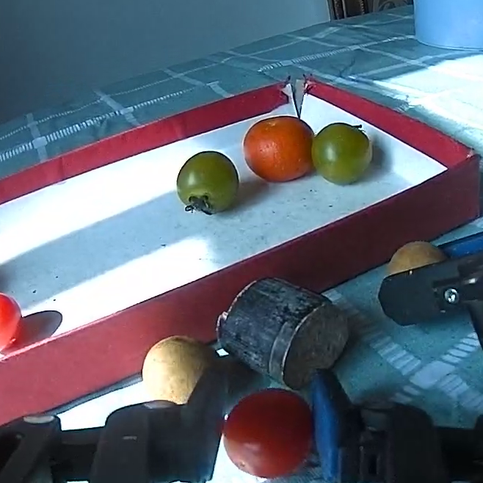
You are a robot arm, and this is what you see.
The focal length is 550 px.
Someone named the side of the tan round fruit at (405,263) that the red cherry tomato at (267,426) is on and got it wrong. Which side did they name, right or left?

right

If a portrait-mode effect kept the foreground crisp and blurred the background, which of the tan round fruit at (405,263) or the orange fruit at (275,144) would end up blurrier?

the orange fruit

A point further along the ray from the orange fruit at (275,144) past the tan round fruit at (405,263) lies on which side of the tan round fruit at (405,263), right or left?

right

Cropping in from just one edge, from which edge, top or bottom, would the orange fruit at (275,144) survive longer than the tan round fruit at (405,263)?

bottom

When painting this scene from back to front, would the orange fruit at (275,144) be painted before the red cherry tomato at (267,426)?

yes

